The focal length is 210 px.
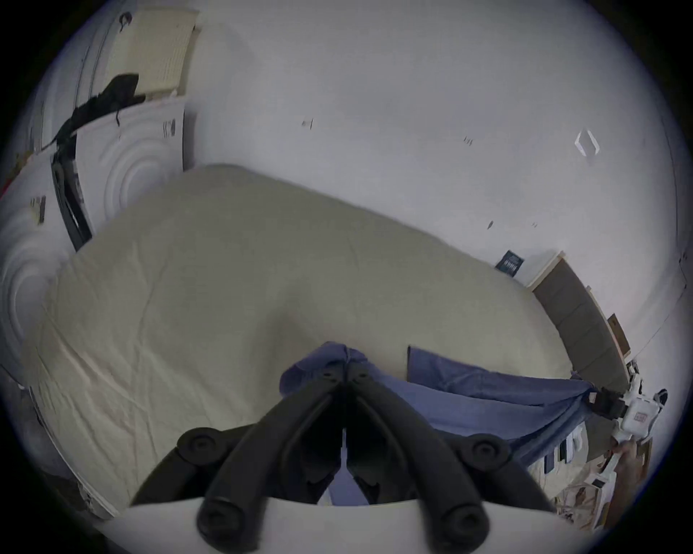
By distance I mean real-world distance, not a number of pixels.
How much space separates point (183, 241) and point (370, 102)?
79.1 centimetres

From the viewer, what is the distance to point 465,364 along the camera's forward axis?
417 mm

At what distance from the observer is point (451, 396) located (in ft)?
1.07

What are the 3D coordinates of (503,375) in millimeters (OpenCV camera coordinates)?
(426, 266, 410)

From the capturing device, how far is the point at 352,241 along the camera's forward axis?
24.59 inches

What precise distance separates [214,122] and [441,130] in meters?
1.04

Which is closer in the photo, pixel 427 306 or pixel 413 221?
pixel 427 306

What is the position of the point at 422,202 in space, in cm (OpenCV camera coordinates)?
(34.1, -34.3, 85.2)

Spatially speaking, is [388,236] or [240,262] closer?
[240,262]

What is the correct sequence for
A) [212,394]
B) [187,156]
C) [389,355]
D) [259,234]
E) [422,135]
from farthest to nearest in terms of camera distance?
1. [187,156]
2. [422,135]
3. [259,234]
4. [389,355]
5. [212,394]

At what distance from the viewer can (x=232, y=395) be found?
244 millimetres

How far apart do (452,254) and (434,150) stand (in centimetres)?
45.9

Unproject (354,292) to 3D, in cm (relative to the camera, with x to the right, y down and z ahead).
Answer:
(1.7, 3.4, 47.3)

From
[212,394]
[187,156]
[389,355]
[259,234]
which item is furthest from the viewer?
[187,156]

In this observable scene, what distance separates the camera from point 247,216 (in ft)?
1.77

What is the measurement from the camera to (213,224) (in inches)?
18.41

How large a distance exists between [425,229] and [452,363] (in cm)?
70.3

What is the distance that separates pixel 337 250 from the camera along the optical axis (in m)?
0.56

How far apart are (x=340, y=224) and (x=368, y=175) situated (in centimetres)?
31.1

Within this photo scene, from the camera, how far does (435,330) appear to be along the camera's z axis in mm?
473

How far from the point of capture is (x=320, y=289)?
1.462 ft

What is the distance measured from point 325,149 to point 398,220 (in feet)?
1.49
